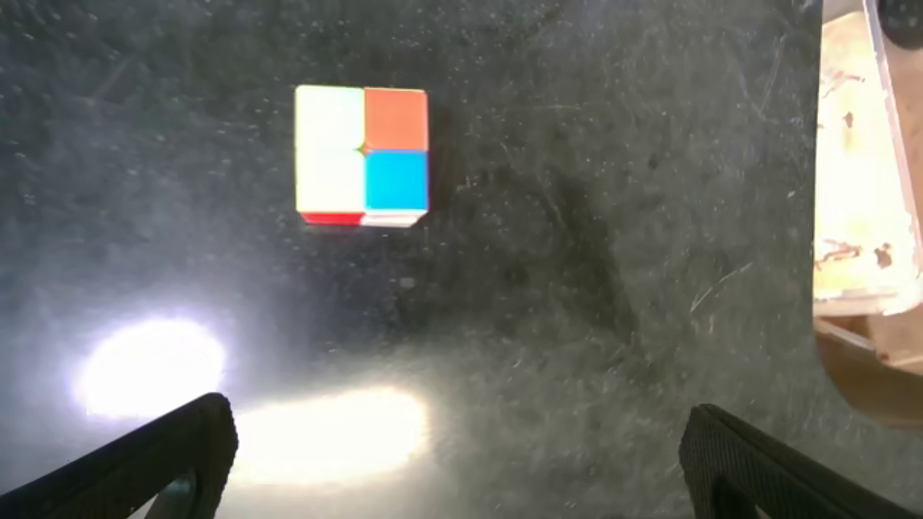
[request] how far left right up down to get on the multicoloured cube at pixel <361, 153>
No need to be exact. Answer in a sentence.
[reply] The planar move that aligns the end effector with the multicoloured cube at pixel <361, 153> is 41 millimeters to the left and 24 millimeters up.
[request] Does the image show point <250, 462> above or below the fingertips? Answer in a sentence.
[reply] In the image, point <250, 462> is below the fingertips.
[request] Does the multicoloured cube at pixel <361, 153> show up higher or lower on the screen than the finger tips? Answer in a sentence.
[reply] In the camera image, the multicoloured cube at pixel <361, 153> appears higher than the finger tips.
